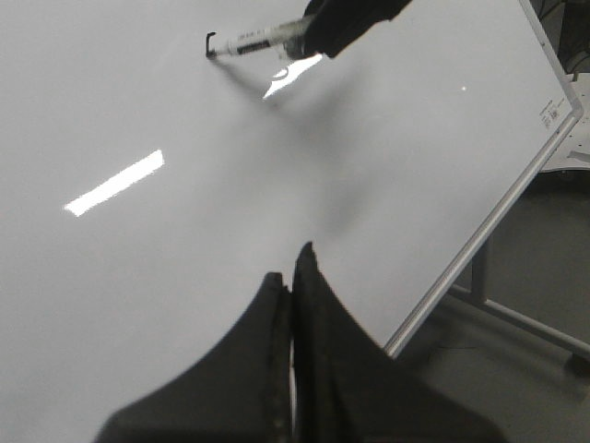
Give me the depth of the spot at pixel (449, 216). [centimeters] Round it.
52 cm.
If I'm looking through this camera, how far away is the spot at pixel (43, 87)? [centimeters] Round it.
32 cm.
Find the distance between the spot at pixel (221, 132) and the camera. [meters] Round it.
0.39 m.
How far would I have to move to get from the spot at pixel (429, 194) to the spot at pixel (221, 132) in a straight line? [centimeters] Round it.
25 cm.
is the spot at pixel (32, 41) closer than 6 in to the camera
No.
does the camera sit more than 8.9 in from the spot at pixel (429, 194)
Yes.
